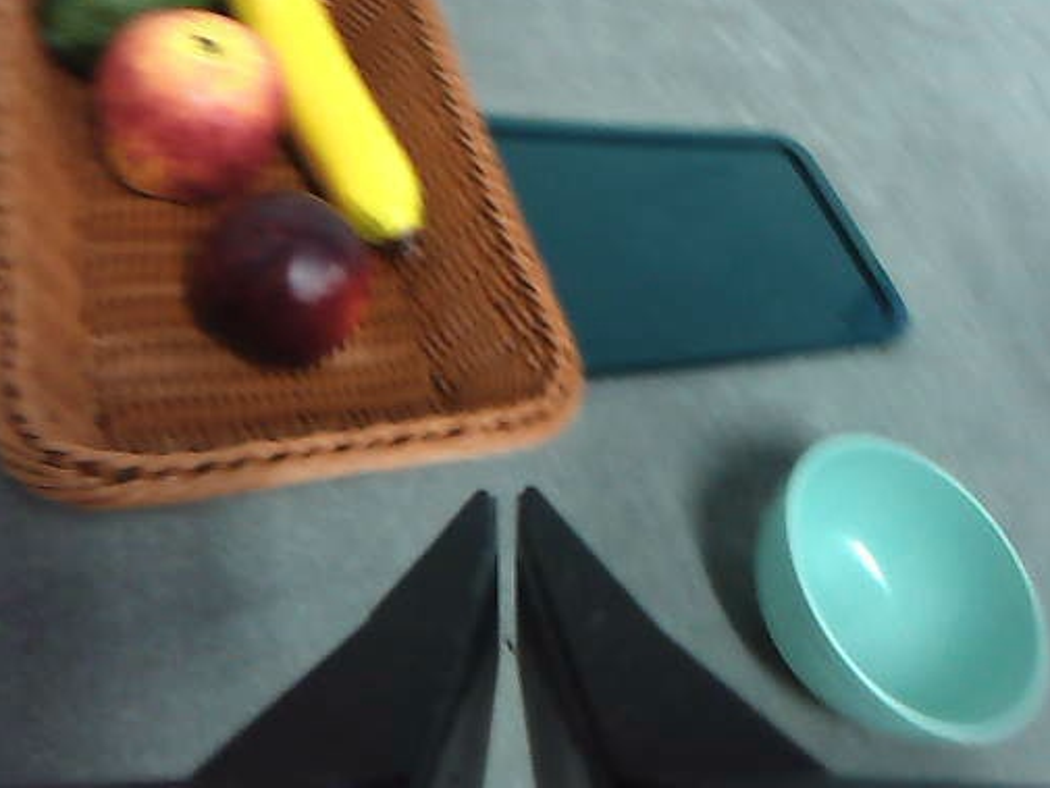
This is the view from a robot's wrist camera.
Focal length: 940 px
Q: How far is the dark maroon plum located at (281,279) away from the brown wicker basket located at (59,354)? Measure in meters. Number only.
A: 0.074
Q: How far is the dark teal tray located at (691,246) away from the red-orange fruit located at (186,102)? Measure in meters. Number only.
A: 0.284
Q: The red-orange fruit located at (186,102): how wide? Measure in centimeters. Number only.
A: 6.8
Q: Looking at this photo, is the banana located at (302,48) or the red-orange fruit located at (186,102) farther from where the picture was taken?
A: banana
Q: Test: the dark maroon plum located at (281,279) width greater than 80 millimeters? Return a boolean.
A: false
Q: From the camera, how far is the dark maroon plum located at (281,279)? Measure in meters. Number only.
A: 0.324
